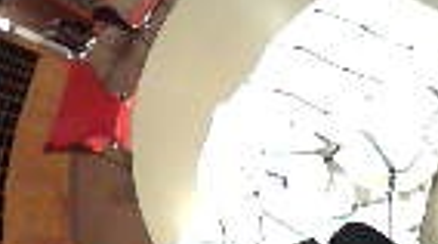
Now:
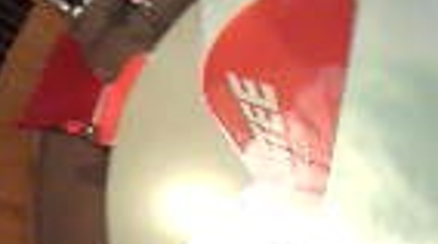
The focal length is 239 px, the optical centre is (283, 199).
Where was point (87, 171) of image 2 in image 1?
[120, 194]
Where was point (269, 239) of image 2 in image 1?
[278, 99]
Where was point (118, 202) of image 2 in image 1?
[141, 149]
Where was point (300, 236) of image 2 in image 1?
[307, 87]
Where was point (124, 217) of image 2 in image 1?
[147, 158]
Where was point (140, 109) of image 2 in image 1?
[155, 73]
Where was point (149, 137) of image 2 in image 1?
[165, 86]
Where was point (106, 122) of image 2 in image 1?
[128, 132]
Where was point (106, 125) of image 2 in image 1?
[129, 134]
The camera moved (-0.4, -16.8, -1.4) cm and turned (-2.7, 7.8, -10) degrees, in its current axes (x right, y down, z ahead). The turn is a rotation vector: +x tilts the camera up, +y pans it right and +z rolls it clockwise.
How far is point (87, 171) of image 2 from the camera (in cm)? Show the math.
Match in image 1: (120, 194)
Lens distortion: too large to triangulate
Depth by eye ≈ 158.4 cm
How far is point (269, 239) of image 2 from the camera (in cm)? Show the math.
Match in image 1: (278, 99)
Lens distortion: too large to triangulate
Depth by eye ≈ 25.8 cm
